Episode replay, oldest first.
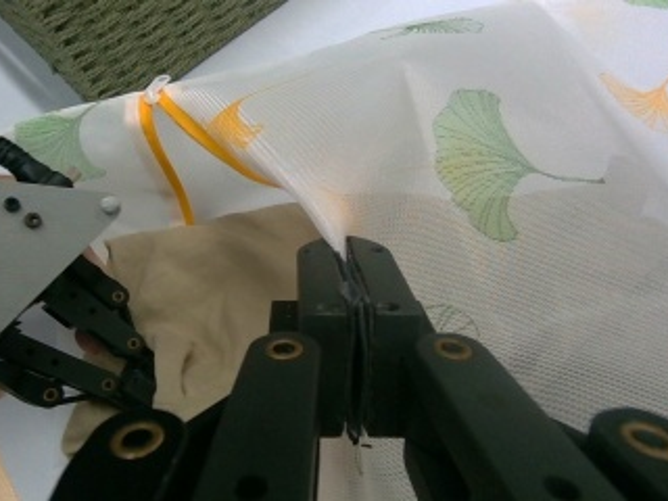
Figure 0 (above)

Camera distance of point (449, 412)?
0.063 m.
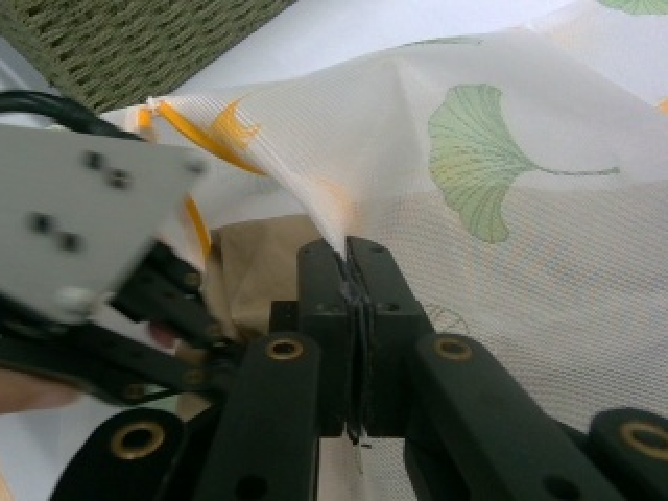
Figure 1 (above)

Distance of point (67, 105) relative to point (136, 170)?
roughly 0.038 m
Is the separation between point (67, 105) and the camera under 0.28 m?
Yes.
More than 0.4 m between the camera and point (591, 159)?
No.
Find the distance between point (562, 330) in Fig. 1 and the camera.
0.232 m, roughly.
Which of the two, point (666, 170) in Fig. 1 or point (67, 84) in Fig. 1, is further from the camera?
Point (67, 84) in Fig. 1 is deeper.
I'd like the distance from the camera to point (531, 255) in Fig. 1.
Estimated at 0.248 m.
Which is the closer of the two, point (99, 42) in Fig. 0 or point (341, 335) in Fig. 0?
Point (341, 335) in Fig. 0 sits closer.
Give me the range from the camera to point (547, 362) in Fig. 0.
Roughly 0.217 m.
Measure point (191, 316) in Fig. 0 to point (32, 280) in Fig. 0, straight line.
My estimate is 0.111 m.
